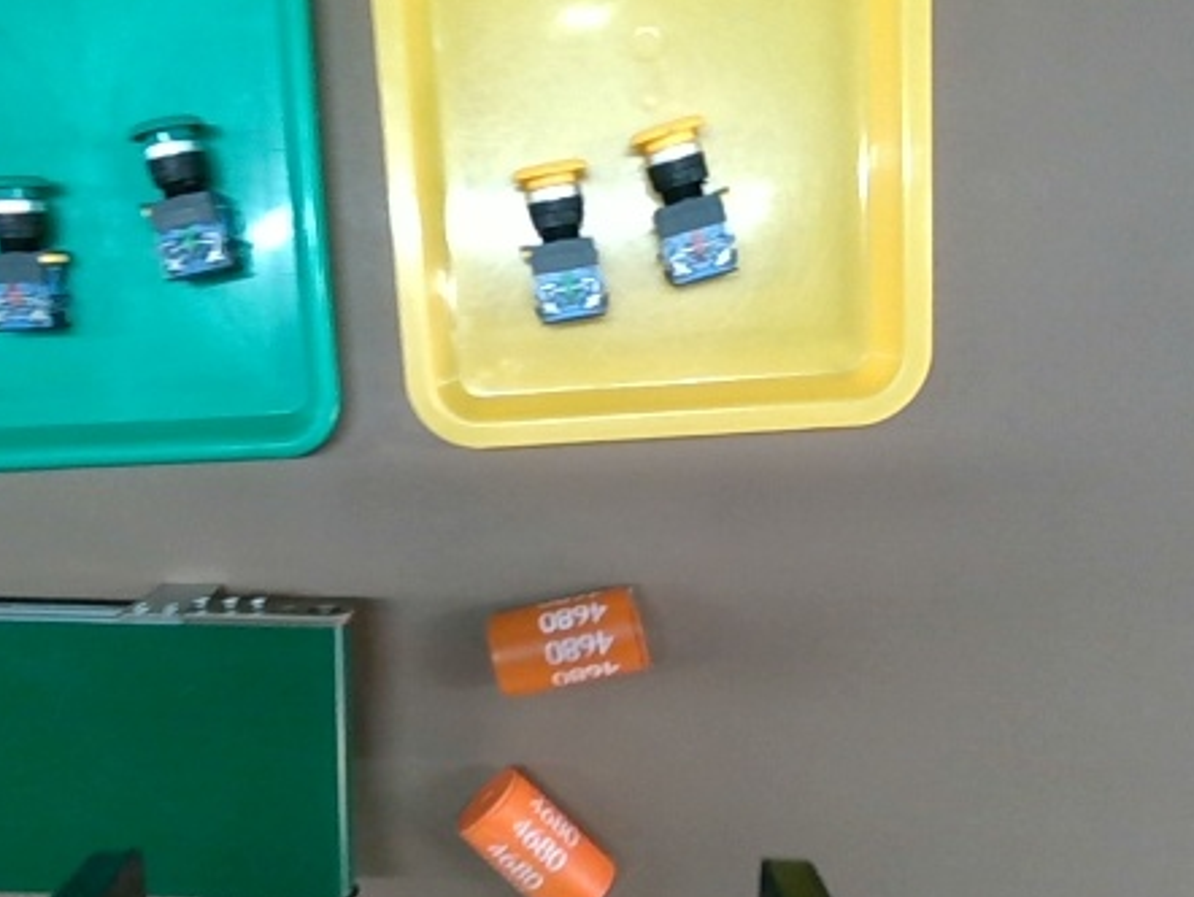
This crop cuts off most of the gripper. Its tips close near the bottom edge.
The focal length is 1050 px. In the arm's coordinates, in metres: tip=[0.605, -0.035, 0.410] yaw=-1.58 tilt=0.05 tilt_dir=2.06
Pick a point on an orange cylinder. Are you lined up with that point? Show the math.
Orange cylinder: pixel (528, 838)
Where the gripper would land: (538, 507)
Offset right in the picture ≈ -0.007 m
Offset up in the picture ≈ -0.177 m
Picture right, in the arm's axes = (cos(yaw), sin(yaw)) = (cos(-1.58), sin(-1.58)) = (-0.009, -1.000)
Picture up, in the arm's axes = (-sin(yaw), cos(yaw)) = (1.000, -0.009)
Move = offset right · picture right + offset up · picture up = -0.007 · (-0.009, -1.000) + (-0.177) · (1.000, -0.009) = (-0.177, 0.009) m
Target = tip + move = (0.605, -0.035) + (-0.177, 0.009) = (0.428, -0.026) m
Length of the move = √((-0.177)² + 0.009²) = 0.177 m
Lined up (within 0.02 m)? 0.177 ≥ 0.02, so no
